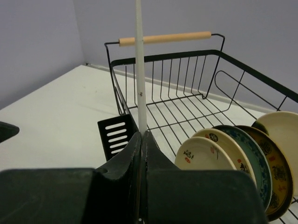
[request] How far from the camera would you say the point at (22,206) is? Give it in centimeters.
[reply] 3.0
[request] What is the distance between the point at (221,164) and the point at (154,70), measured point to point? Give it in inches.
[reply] 17.8
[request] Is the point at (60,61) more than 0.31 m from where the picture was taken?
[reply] yes
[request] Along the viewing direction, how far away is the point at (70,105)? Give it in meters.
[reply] 0.535
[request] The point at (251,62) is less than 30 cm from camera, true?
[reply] no
